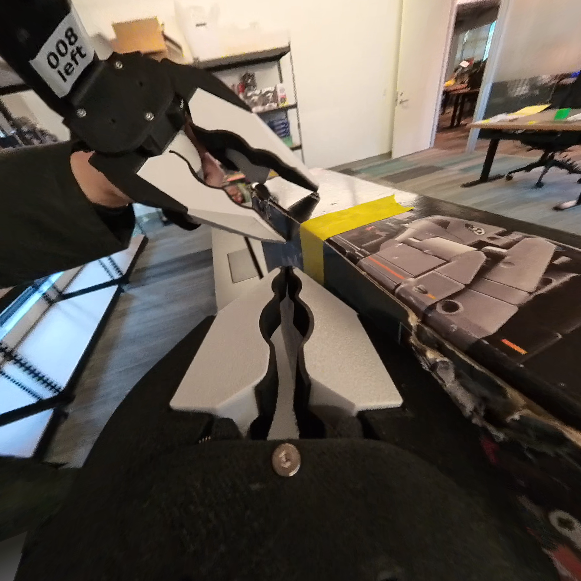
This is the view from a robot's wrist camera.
Input: At what distance from the camera does the yellow tape at (352, 217) appear?
Output: I'd say 13 centimetres.
Input: In terms of distance from the camera, does the desk at (518, 126) exceed the door at (418, 78)?
Output: no
Input: How far from the door at (418, 78) is the desk at (518, 126)?
Output: They're about 278 centimetres apart.
Input: Seen from the camera, which is farther off, the spot at pixel (127, 107) or the metal shelf at (275, 109)?
Output: The metal shelf at (275, 109) is further.
Input: Along the viewing direction, how far away is the spot at pixel (335, 18)?
Output: 353 centimetres from the camera.
Input: how far away is the spot at pixel (110, 45) from the camera in this shot
Output: The depth is 310 centimetres.
Input: Taking depth into account, what's the distance between the metal shelf at (275, 109) and the yellow tape at (352, 217)?
Output: It's about 423 centimetres.
Input: Say the depth of the spot at pixel (205, 357).
Output: Roughly 8 centimetres from the viewpoint.
